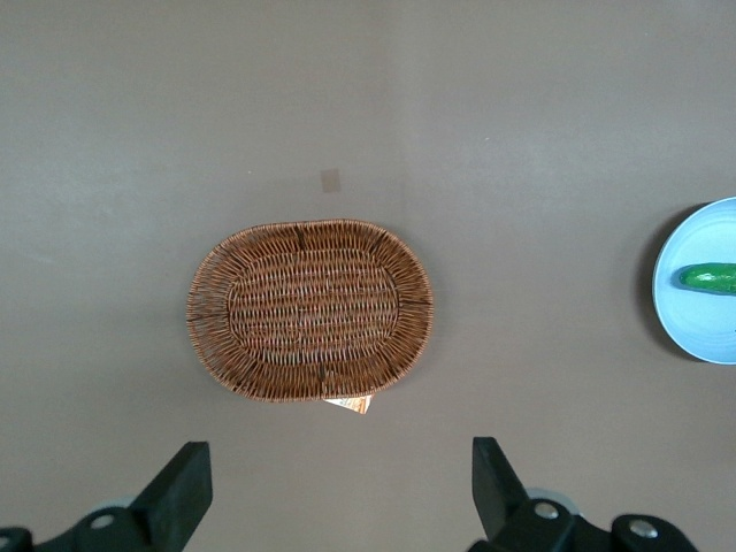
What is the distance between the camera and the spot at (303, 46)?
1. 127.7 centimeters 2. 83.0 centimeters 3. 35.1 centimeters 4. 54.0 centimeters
4. 54.0 centimeters
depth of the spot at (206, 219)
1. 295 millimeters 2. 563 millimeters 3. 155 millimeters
2. 563 millimeters
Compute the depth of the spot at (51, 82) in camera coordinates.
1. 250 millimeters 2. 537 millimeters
2. 537 millimeters
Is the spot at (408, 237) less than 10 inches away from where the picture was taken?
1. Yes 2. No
2. No
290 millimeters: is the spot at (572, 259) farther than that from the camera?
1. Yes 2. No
1. Yes
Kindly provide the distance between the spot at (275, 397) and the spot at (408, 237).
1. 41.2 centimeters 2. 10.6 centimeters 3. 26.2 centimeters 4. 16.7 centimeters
3. 26.2 centimeters
